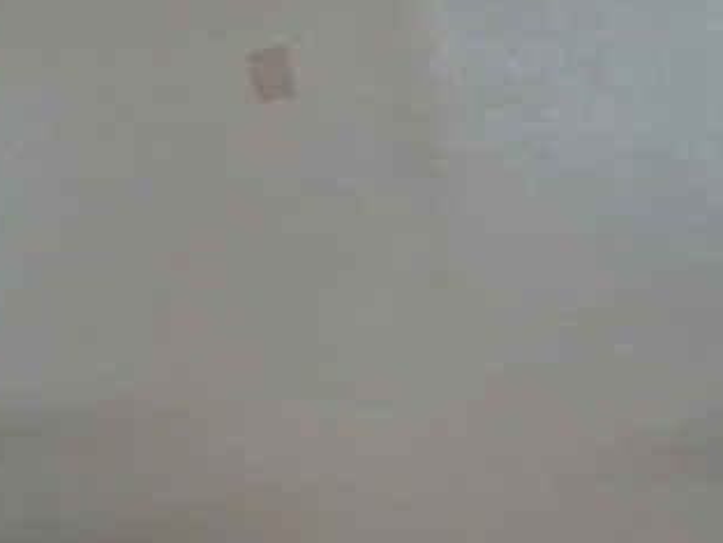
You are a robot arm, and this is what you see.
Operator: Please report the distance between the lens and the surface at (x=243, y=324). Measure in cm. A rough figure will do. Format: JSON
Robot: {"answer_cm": 55}
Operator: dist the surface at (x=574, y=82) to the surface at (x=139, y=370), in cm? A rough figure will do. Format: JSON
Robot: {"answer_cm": 32}
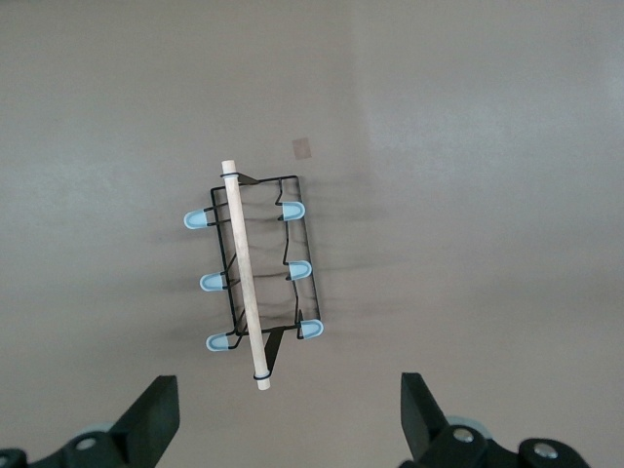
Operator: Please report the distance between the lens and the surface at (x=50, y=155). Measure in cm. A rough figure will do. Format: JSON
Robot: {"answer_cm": 56}
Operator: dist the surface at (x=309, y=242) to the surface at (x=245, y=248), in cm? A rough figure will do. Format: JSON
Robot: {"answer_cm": 19}
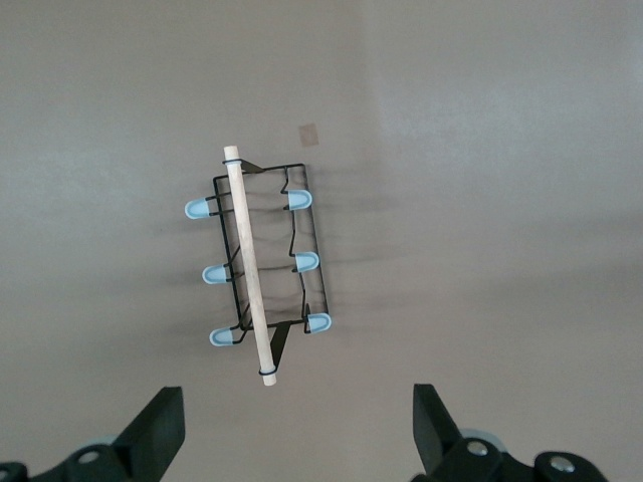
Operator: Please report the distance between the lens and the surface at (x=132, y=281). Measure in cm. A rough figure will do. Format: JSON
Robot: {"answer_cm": 57}
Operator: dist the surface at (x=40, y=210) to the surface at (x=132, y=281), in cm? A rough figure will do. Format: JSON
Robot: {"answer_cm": 17}
